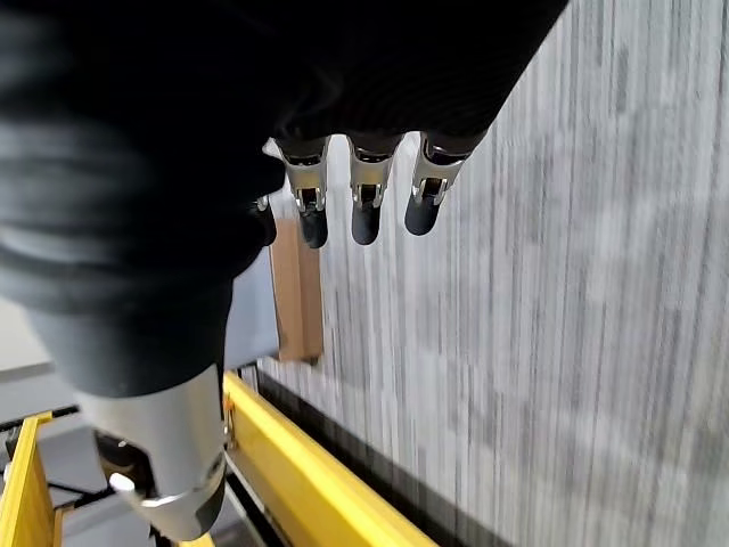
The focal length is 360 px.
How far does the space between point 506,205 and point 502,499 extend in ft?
1.893

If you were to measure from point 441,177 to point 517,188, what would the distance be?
528mm

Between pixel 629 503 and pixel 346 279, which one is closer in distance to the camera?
pixel 629 503

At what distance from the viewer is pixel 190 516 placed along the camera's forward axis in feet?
0.305

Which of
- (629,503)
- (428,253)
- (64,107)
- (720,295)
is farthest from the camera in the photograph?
(428,253)

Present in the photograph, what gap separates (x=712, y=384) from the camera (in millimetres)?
448

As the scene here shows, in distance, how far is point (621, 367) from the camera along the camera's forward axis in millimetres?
524

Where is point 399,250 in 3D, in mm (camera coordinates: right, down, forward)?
(118, -92, 812)

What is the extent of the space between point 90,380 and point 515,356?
687 millimetres

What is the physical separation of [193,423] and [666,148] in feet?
1.947

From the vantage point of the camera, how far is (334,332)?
1.073 meters

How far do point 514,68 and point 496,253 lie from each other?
2.013ft

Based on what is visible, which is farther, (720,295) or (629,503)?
(629,503)

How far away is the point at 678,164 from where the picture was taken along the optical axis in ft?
1.424

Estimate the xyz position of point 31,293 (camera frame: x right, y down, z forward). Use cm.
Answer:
(-4.8, 0.0, 5.5)

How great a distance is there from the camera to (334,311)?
3.455ft

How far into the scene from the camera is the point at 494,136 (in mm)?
598

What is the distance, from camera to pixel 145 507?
0.085m

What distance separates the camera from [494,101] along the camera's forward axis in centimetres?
7.7

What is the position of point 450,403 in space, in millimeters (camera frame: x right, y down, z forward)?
(224, 246, 782)

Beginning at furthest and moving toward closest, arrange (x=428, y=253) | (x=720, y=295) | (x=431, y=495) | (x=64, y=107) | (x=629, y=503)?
(x=431, y=495), (x=428, y=253), (x=629, y=503), (x=720, y=295), (x=64, y=107)

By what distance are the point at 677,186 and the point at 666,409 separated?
0.297 m

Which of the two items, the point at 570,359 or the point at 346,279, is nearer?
the point at 570,359
